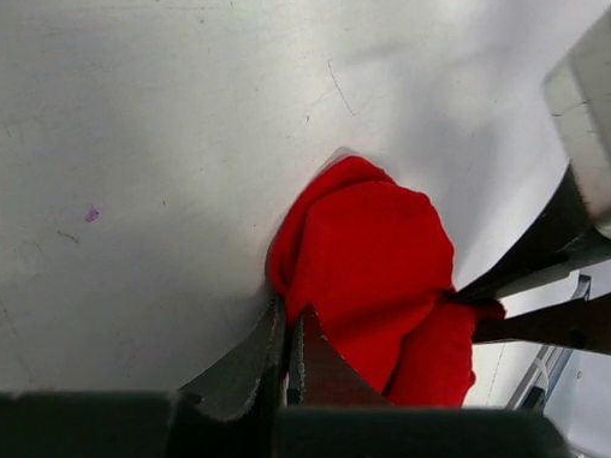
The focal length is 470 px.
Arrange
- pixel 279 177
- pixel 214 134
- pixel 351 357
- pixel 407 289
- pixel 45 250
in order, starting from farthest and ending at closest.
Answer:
1. pixel 407 289
2. pixel 351 357
3. pixel 279 177
4. pixel 214 134
5. pixel 45 250

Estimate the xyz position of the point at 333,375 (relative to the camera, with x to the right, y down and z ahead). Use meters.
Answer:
(0.005, 0.027, 0.086)

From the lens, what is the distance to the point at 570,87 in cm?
9.5

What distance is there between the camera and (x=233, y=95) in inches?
5.01

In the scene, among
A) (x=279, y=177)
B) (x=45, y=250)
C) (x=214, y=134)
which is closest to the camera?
(x=45, y=250)

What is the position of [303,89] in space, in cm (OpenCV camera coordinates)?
(-0.1, -4.3, 14.7)

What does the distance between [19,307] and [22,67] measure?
4.6 centimetres

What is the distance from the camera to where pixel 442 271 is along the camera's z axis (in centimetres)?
21.4

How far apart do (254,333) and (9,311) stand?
51 mm

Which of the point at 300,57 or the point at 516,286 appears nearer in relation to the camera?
the point at 300,57

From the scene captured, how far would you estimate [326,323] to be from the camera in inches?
6.46

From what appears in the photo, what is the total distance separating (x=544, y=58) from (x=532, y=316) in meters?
0.20

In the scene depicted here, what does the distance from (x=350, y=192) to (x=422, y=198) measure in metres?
0.04

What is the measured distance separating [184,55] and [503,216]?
244mm

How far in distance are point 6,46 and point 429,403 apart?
0.18m

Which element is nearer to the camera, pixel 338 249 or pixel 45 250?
pixel 45 250

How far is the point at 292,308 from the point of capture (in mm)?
136

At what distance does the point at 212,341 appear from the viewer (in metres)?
0.14

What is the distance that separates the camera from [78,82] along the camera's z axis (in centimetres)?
9.7

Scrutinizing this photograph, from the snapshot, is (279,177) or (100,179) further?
(279,177)

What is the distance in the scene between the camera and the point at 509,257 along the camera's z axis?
193mm

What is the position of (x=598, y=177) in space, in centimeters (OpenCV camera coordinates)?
(5.7, -1.0, 9.1)

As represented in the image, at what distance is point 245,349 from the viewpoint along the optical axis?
100 mm
